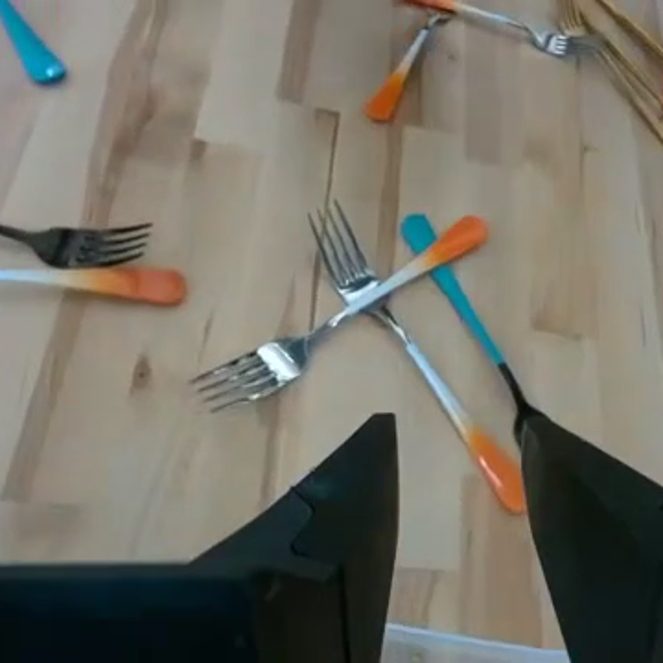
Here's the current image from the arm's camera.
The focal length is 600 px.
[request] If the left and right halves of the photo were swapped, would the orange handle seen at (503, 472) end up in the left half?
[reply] Yes
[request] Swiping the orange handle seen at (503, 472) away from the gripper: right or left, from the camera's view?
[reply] Right
